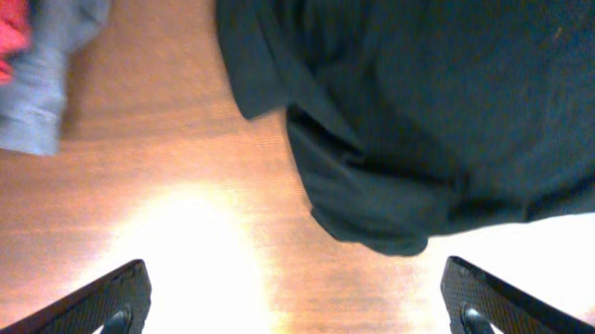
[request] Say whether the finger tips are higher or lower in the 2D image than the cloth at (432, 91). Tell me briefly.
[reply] The finger tips are lower in the 2D image.
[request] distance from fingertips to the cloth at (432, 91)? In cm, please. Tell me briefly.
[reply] Distance from the fingertips to the cloth at (432, 91): 25.6 cm.
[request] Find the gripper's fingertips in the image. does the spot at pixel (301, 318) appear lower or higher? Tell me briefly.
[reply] In the image, the spot at pixel (301, 318) appears lower than the gripper's fingertips.
